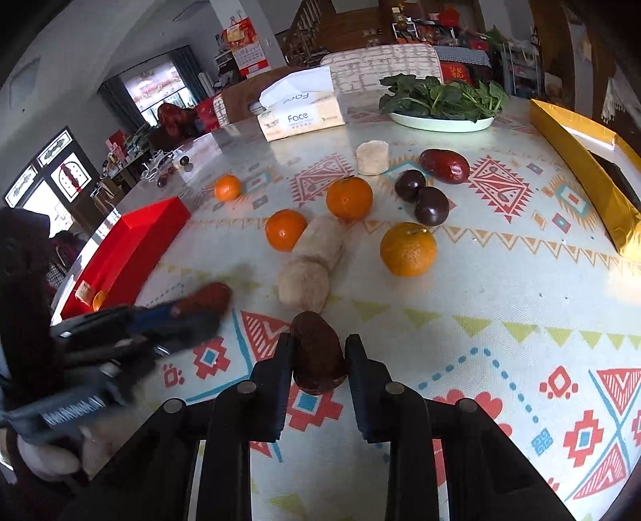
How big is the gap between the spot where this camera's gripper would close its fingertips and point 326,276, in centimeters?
4.0

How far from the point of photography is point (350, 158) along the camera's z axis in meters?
0.26

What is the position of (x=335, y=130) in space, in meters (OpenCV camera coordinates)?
(0.030, -0.228, 0.333)

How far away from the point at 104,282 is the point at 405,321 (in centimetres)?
43.3

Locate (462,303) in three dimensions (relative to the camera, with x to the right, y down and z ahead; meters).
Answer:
(0.084, 0.016, 0.123)

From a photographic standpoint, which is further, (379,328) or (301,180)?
(301,180)

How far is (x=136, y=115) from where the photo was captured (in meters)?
3.46

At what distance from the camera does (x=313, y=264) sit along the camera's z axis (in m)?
0.14

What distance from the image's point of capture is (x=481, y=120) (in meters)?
0.21

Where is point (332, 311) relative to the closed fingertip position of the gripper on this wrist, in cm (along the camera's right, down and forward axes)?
(0.9, -1.5, 1.9)

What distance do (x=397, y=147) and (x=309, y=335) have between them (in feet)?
0.80

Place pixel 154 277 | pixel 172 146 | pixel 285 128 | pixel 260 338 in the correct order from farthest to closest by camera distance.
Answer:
1. pixel 172 146
2. pixel 285 128
3. pixel 154 277
4. pixel 260 338

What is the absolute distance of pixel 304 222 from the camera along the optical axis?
0.587ft

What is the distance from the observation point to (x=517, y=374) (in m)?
0.09

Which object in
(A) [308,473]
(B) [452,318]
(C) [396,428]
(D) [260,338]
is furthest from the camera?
(D) [260,338]

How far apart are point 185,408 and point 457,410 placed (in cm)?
9.0

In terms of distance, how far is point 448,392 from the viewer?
0.10 metres

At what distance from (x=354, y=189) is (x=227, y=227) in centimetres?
14.6

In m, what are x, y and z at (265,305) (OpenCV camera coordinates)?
(-0.035, 0.020, 0.168)

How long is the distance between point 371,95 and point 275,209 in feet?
1.42

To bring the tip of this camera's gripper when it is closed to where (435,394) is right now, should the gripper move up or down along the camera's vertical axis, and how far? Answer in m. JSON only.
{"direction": "down", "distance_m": 0.021}

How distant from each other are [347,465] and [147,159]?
418.2 cm

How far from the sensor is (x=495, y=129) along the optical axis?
22.9 cm

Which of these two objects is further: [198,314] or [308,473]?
[198,314]

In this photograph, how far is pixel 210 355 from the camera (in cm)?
15.6

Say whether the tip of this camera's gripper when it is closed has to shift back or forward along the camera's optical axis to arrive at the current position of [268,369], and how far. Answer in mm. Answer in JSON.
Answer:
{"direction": "back", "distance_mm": 39}

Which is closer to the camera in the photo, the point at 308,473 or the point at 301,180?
the point at 308,473
